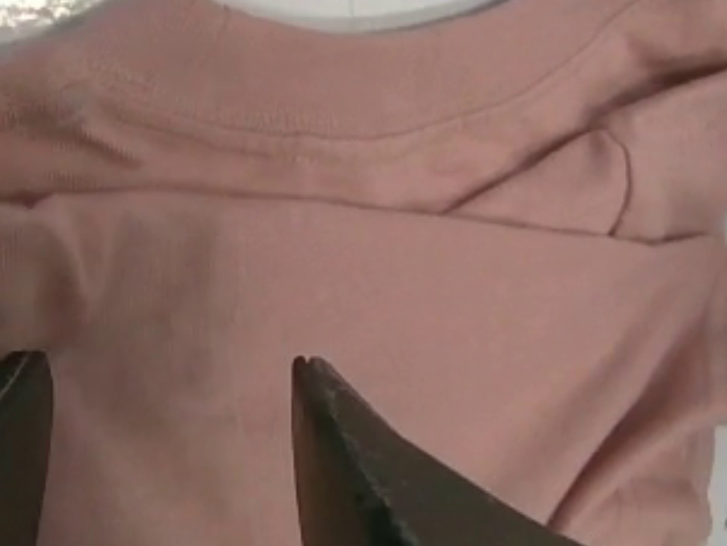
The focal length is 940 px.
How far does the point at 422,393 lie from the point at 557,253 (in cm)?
5.1

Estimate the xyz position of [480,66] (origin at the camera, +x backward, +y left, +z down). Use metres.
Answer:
(-0.217, -0.026, -0.047)

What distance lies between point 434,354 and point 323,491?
118 mm

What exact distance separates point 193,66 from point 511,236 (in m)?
0.097

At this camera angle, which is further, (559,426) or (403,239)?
(559,426)

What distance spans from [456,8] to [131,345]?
0.110 metres

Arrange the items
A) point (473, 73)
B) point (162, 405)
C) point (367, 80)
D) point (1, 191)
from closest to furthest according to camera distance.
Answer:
point (1, 191)
point (162, 405)
point (367, 80)
point (473, 73)

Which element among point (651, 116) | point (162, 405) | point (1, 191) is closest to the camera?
point (1, 191)

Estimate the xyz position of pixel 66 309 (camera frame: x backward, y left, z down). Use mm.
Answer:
(-157, 51, 6)

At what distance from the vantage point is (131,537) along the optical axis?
0.174 metres

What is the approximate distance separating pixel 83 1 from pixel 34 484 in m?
0.083

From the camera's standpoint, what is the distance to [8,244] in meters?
0.145

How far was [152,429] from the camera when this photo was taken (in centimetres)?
17.5

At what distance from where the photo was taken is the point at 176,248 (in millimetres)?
172

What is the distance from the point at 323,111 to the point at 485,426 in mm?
94

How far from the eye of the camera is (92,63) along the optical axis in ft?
0.503

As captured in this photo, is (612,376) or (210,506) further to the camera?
(612,376)

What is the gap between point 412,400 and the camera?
222mm

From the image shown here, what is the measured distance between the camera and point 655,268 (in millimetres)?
267

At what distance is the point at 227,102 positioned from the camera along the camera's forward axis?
17.3 centimetres

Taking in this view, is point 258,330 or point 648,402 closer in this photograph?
point 258,330

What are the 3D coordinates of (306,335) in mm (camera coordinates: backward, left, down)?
(-197, 12, 13)

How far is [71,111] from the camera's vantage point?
0.500 ft
